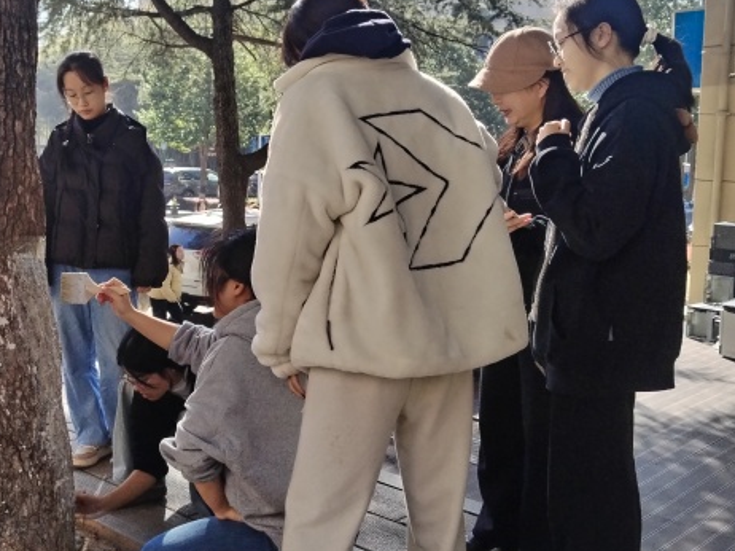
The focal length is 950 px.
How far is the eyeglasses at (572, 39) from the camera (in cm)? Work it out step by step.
Edge pixels: (553, 46), (593, 46)
Real size ≈ 9.3 cm
Apparent size = 593 − 553 = 40 px
Distance from the camera = focal length × real size / apparent size = 950 × 9.3 / 40 = 220.9 cm
